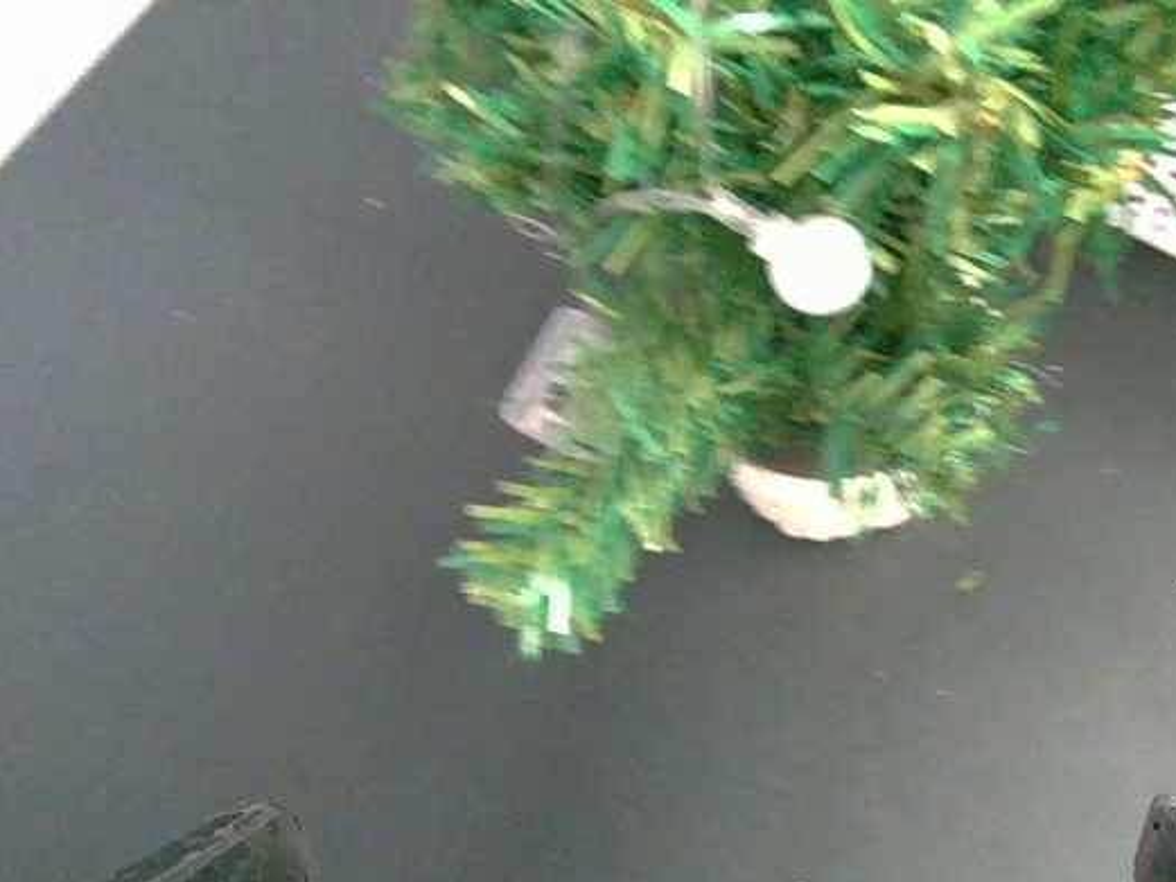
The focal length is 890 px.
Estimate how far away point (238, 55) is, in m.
0.486
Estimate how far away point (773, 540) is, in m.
0.343
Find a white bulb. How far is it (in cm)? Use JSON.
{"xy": [818, 260], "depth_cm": 14.2}
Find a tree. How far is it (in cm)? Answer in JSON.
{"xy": [973, 134], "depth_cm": 11.0}
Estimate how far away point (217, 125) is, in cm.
46.8
